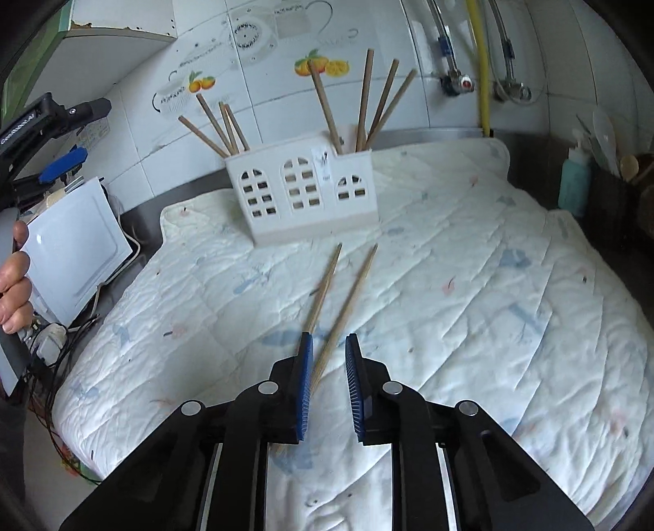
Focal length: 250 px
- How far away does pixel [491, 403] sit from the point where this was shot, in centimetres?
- 12.5 cm.
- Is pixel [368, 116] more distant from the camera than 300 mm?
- Yes.
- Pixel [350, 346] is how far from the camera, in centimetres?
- 11.4 cm.
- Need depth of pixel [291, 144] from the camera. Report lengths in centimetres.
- 27.5 cm.
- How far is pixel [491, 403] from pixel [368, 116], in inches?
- 18.8 in.
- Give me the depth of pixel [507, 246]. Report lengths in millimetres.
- 242 mm.
